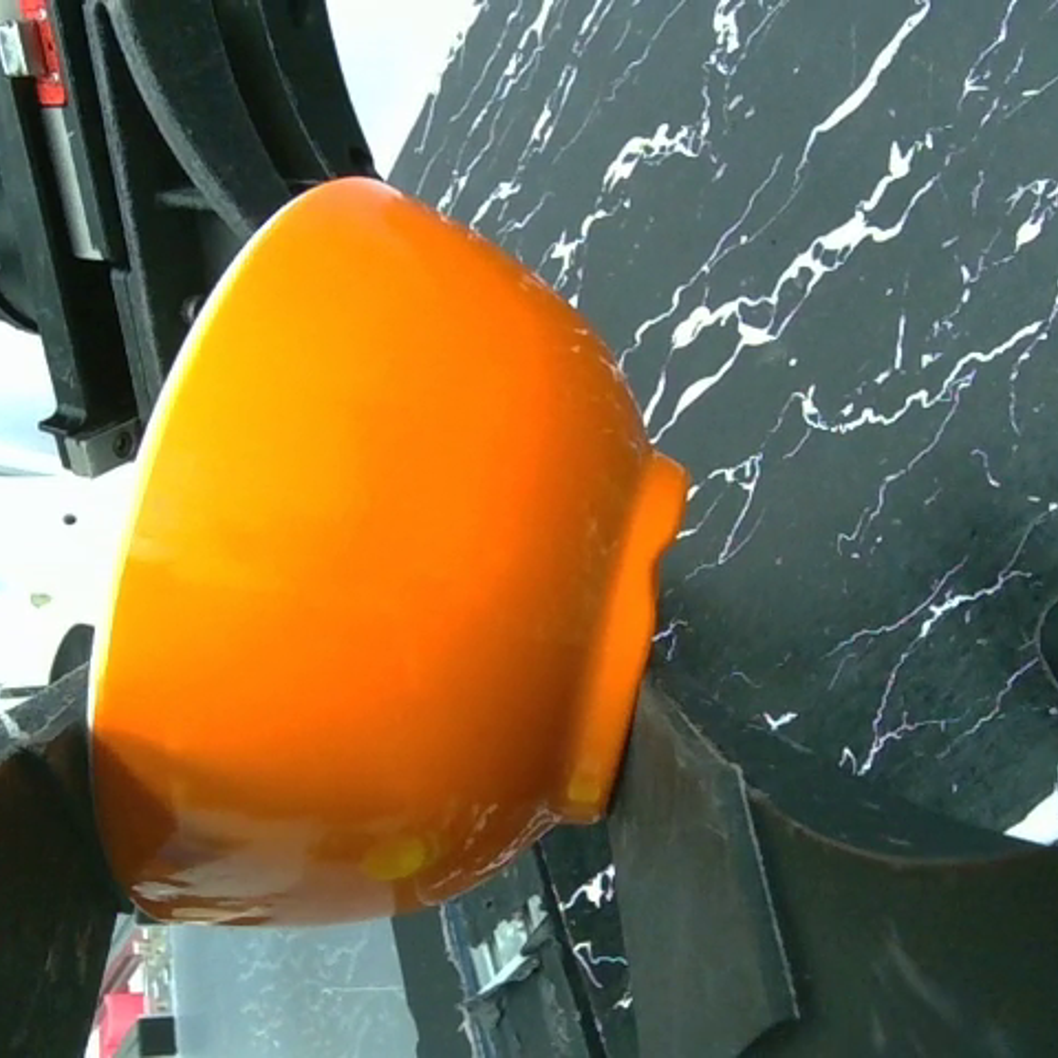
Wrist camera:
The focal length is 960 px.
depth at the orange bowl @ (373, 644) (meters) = 0.102
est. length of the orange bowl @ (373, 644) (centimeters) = 9.0
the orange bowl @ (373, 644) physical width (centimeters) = 6.2
